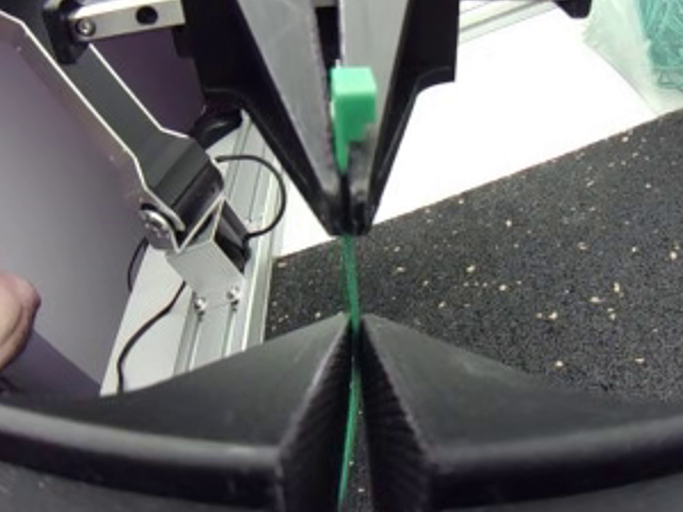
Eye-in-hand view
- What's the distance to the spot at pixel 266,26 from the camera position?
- Estimated at 85 mm.
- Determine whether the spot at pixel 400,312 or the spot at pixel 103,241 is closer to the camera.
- The spot at pixel 400,312 sits closer.
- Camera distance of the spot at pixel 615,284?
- I'd say 332 mm.
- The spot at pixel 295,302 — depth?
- 475 mm.
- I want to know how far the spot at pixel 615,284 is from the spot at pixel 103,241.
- They're about 1696 mm apart.
